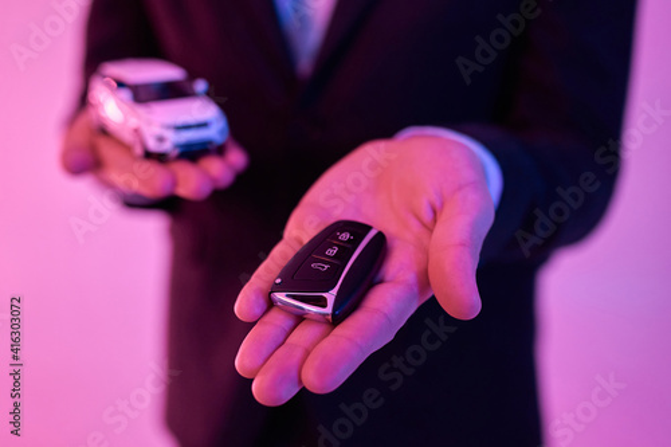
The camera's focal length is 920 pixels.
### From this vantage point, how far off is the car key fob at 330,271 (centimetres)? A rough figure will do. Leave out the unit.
49

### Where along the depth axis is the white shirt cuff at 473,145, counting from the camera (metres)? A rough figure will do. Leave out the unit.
0.54

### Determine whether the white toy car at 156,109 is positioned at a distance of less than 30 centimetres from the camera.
no

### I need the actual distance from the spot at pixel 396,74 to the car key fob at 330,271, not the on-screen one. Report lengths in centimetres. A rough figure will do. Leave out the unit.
16

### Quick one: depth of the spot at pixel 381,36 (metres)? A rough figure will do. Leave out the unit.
0.58

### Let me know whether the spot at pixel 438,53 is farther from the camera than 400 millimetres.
yes

